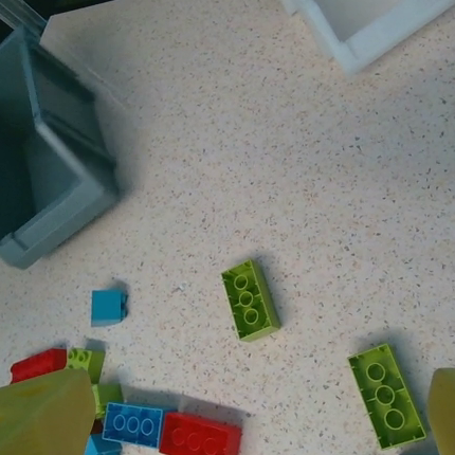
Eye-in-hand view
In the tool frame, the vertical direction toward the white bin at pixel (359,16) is up.
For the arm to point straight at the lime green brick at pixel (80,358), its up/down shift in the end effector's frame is 225 millimetres down.
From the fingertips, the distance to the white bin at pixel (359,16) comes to 437 millimetres.
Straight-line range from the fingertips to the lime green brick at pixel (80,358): 380 millimetres.
